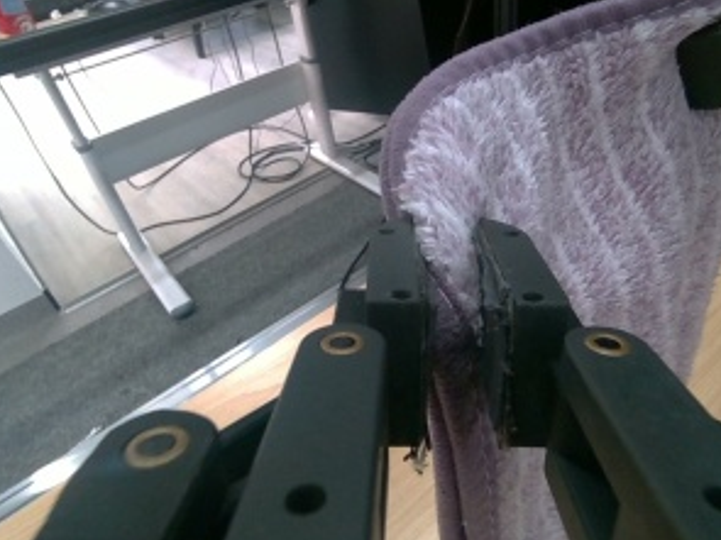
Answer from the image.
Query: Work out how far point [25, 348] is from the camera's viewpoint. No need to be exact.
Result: 1502 millimeters
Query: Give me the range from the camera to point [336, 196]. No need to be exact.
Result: 1875 millimeters
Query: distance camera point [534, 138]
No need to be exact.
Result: 121 millimeters
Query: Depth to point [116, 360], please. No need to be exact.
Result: 1418 millimeters
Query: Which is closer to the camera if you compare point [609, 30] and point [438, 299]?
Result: Point [438, 299]
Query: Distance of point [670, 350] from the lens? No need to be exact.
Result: 166 millimeters
